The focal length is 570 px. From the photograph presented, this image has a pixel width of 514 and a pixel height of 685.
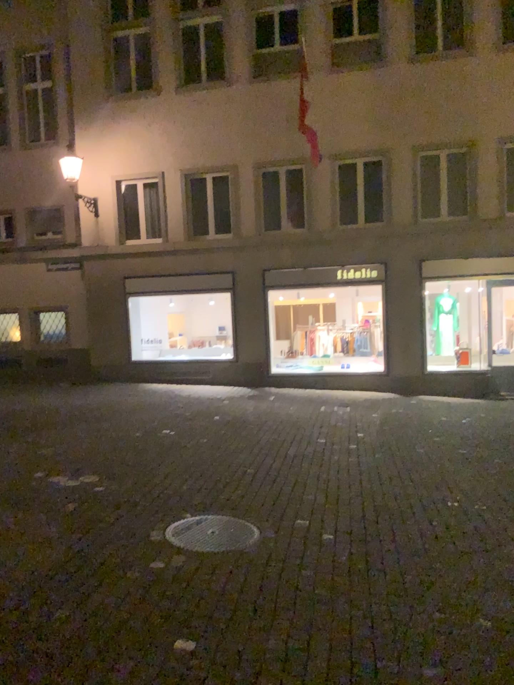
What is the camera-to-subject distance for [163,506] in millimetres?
4797

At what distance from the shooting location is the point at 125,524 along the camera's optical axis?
14.5 ft

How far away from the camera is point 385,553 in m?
4.18

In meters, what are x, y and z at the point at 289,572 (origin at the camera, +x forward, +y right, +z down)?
(3.84, 0.22, 1.60)

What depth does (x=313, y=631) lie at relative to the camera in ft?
10.3

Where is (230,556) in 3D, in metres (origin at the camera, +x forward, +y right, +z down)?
(4.06, -0.18, 1.57)

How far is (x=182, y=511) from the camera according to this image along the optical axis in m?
4.73

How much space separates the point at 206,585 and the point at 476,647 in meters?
1.60

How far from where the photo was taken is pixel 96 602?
11.0 feet

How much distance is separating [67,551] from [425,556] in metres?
2.54

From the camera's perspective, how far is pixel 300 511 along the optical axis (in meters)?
4.89

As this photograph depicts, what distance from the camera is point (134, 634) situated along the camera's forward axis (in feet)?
10.0

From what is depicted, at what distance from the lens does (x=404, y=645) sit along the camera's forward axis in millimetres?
3027

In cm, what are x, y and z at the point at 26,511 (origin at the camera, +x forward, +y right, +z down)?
(448, -179, 138)
